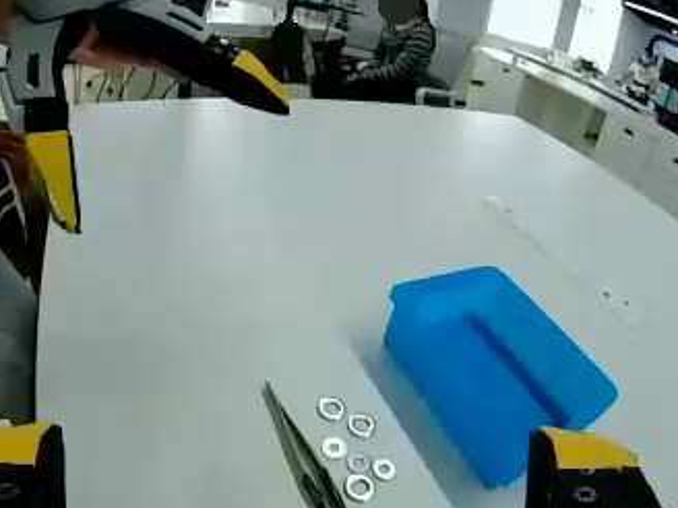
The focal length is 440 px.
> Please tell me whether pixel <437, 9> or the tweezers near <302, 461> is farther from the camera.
Pixel <437, 9> is farther.
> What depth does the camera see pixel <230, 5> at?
Looks like 115.4 in.
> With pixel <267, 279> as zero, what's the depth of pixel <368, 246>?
It's 3.0 in deeper.
